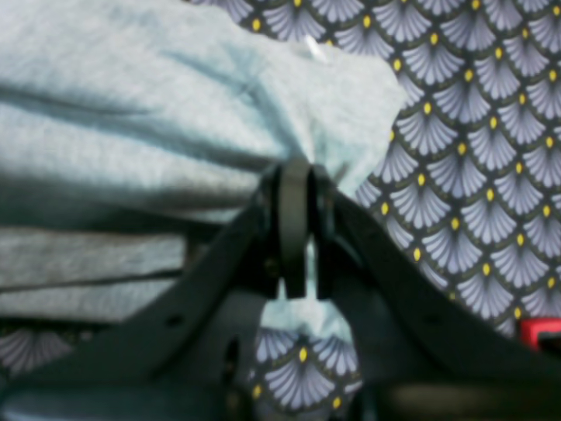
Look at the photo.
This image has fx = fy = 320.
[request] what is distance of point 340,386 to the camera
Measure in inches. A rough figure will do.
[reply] Roughly 6 inches.
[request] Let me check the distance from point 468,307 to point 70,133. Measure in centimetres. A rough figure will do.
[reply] About 19 centimetres apart.
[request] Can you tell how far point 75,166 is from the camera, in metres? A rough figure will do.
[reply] Roughly 0.12 metres from the viewpoint.
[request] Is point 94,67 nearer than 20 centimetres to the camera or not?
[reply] yes
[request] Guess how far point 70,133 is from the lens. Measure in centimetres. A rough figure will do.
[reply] 12 centimetres, roughly.
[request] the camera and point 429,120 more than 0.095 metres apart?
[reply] yes
